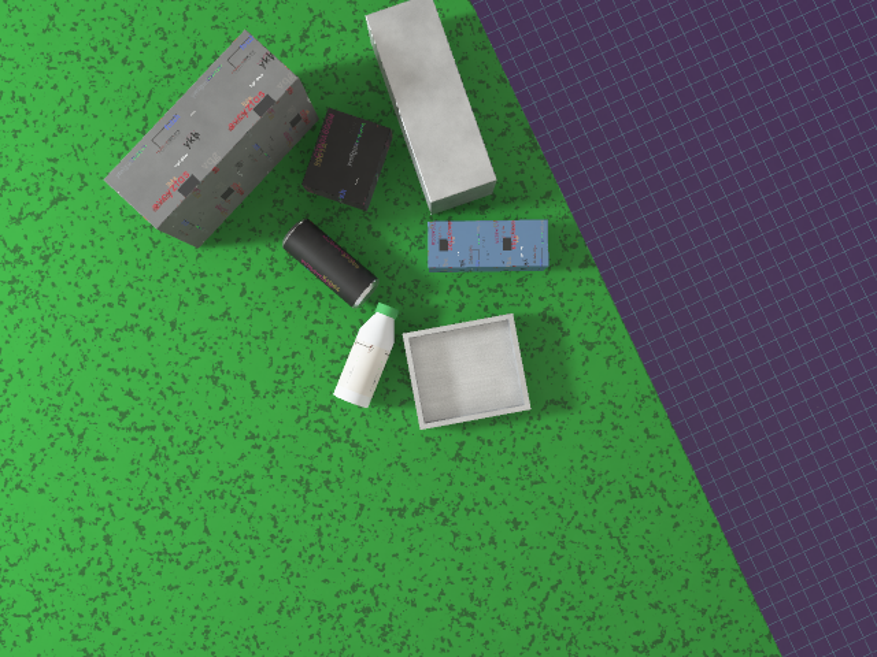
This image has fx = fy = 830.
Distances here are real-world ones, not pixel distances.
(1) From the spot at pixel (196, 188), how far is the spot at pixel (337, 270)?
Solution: Roughly 211 millimeters
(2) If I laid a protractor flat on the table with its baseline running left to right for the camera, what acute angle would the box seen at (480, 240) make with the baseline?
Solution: Roughly 1°
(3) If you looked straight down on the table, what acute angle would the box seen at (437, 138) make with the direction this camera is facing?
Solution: Roughly 20°
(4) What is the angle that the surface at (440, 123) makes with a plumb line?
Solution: Roughly 90°
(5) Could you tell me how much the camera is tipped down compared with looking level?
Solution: Roughly 88°
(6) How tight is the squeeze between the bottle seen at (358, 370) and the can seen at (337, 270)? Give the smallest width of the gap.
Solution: Roughly 17 millimeters
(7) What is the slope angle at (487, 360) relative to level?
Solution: Roughly 0°
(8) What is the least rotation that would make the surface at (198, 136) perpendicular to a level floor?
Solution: Roughly 90°
